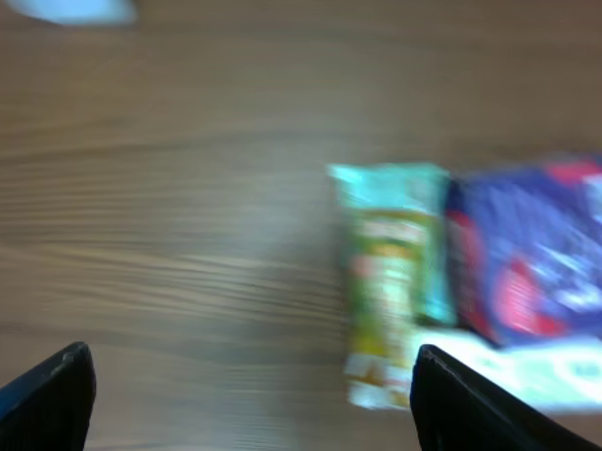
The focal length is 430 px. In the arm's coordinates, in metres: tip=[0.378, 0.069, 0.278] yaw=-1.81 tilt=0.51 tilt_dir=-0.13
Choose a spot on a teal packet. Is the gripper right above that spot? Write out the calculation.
Teal packet: pixel (395, 192)
Going straight down, the gripper lands at: (273, 273)
Gap right in the picture ≈ 0.100 m
Gap up in the picture ≈ 0.068 m
Picture right, in the arm's axes = (cos(yaw), sin(yaw)) = (cos(-1.81), sin(-1.81)) = (-0.237, -0.972)
Picture up, in the arm's axes = (-sin(yaw), cos(yaw)) = (0.972, -0.237)
Move = gap right · picture right + gap up · picture up = 0.100 · (-0.237, -0.972) + 0.068 · (0.972, -0.237) = (0.042, -0.113) m
New position = tip + move = (0.378, 0.069) + (0.042, -0.113) = (0.420, -0.044) m
Distance to move = √(0.042² + (-0.113)²) = 0.121 m
Lined up (within 0.02 m)? 0.121 ≥ 0.02, so no
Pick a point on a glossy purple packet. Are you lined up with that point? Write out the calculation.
Glossy purple packet: pixel (553, 279)
Going straight down, the gripper lands at: (273, 273)
Gap right in the picture ≈ 0.198 m
Gap up in the picture ≈ 0.002 m
Picture right, in the arm's axes = (cos(yaw), sin(yaw)) = (cos(-1.81), sin(-1.81)) = (-0.237, -0.972)
Picture up, in the arm's axes = (-sin(yaw), cos(yaw)) = (0.972, -0.237)
Move = gap right · picture right + gap up · picture up = 0.198 · (-0.237, -0.972) + 0.002 · (0.972, -0.237) = (-0.045, -0.193) m
New position = tip + move = (0.378, 0.069) + (-0.045, -0.193) = (0.333, -0.124) m
Distance to move = √((-0.045)² + (-0.193)²) = 0.198 m
Lined up (within 0.02 m)? 0.198 ≥ 0.02, so no
